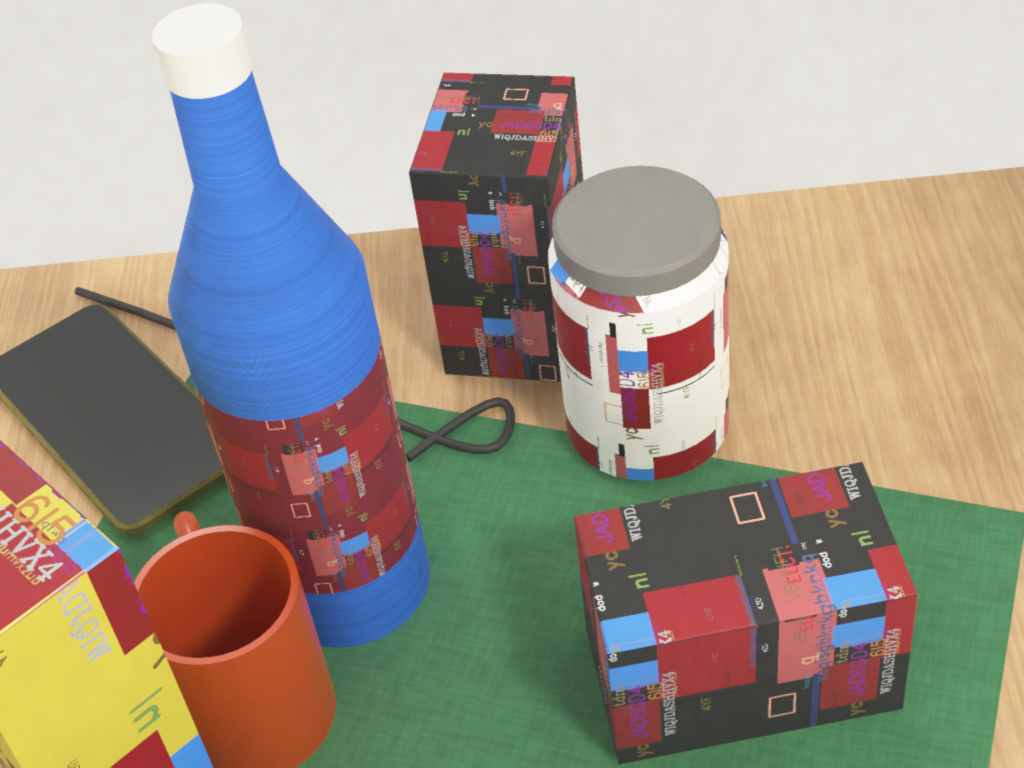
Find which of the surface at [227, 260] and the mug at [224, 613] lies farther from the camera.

the mug at [224, 613]

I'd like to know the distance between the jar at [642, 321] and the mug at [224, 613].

approximately 21.9 cm

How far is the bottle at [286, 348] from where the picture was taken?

approximately 61.3 cm

